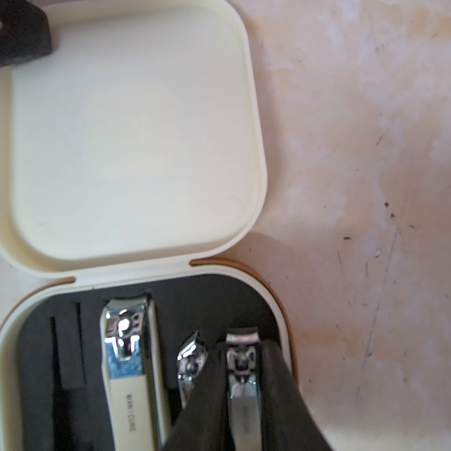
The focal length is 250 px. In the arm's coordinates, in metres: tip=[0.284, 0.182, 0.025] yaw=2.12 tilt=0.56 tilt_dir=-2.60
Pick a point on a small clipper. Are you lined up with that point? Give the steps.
Small clipper: pixel (243, 394)
Spot straight below the gripper: (240, 366)
Gap right in the picture ≈ 0.002 m
Gap up in the picture ≈ -0.005 m
Picture right, in the arm's axes = (cos(yaw), sin(yaw)) = (cos(2.12), sin(2.12)) = (-0.522, 0.853)
Picture up, in the arm's axes = (-sin(yaw), cos(yaw)) = (-0.853, -0.522)
Move = gap right * picture right + gap up * picture up = 0.002 * (-0.522, 0.853) + (-0.005) * (-0.853, -0.522) = (0.003, 0.004) m
Goal = tip + move = (0.284, 0.182) + (0.003, 0.004) = (0.287, 0.186) m
Length of the move = sqrt(0.003^2 + 0.004^2) = 0.005 m
Lined up (within 0.02 m)? 0.005 < 0.02, so yes
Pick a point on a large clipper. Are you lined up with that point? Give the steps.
Large clipper: pixel (130, 364)
Spot straight below the gripper: (240, 366)
Gap right in the picture ≈ -0.040 m
Gap up in the picture ≈ 0.001 m
Picture right, in the arm's axes = (cos(yaw), sin(yaw)) = (cos(2.12), sin(2.12)) = (-0.522, 0.853)
Picture up, in the arm's axes = (-sin(yaw), cos(yaw)) = (-0.853, -0.522)
Move = gap right * picture right + gap up * picture up = -0.040 * (-0.522, 0.853) + 0.001 * (-0.853, -0.522) = (0.020, -0.035) m
Goal = tip + move = (0.284, 0.182) + (0.020, -0.035) = (0.304, 0.147) m
Length of the move = sqrt(0.020^2 + (-0.035)^2) = 0.040 m
Lined up (within 0.02 m)? 0.040 >= 0.02, so no
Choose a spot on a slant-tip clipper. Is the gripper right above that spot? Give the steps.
Slant-tip clipper: pixel (190, 364)
Spot straight below the gripper: (240, 366)
Gap right in the picture ≈ -0.019 m
Gap up in the picture ≈ 0.000 m
Picture right, in the arm's axes = (cos(yaw), sin(yaw)) = (cos(2.12), sin(2.12)) = (-0.522, 0.853)
Picture up, in the arm's axes = (-sin(yaw), cos(yaw)) = (-0.853, -0.522)
Move = gap right * picture right + gap up * picture up = -0.019 * (-0.522, 0.853) + 0.000 * (-0.853, -0.522) = (0.010, -0.016) m
Goal = tip + move = (0.284, 0.182) + (0.010, -0.016) = (0.294, 0.166) m
Length of the move = sqrt(0.010^2 + (-0.016)^2) = 0.019 m
Lined up (within 0.02 m)? 0.019 < 0.02, so yes
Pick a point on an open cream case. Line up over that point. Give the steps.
Open cream case: pixel (130, 129)
Spot straight below the gripper: (240, 366)
Gap right in the picture ≈ -0.048 m
Gap up in the picture ≈ 0.089 m
Picture right, in the arm's axes = (cos(yaw), sin(yaw)) = (cos(2.12), sin(2.12)) = (-0.522, 0.853)
Picture up, in the arm's axes = (-sin(yaw), cos(yaw)) = (-0.853, -0.522)
Move = gap right * picture right + gap up * picture up = -0.048 * (-0.522, 0.853) + 0.089 * (-0.853, -0.522) = (-0.051, -0.087) m
Goal = tip + move = (0.284, 0.182) + (-0.051, -0.087) = (0.233, 0.095) m
Length of the move = sqrt((-0.051)^2 + (-0.087)^2) = 0.101 m
Lined up already (within 0.02 m)? 0.101 >= 0.02, so no
